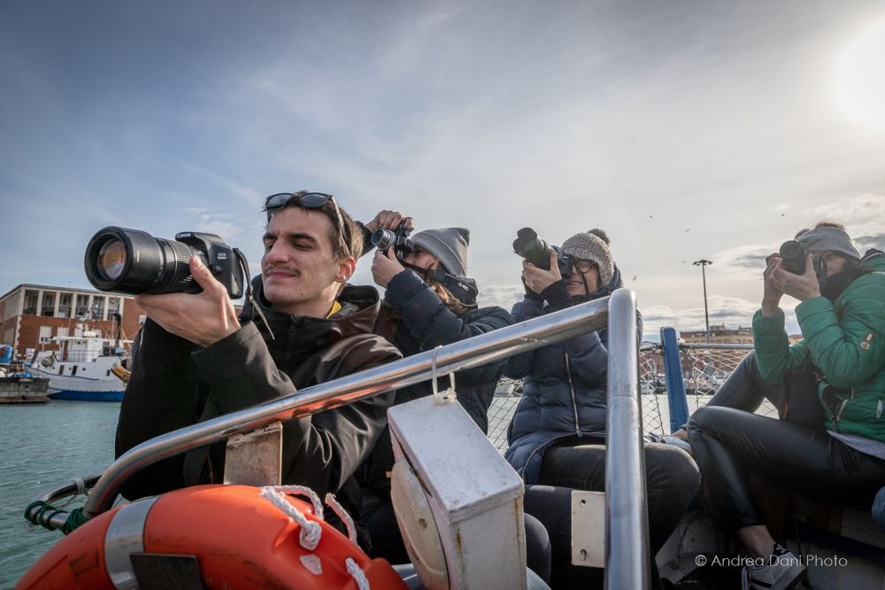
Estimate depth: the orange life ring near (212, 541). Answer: Close to 87.2 cm.
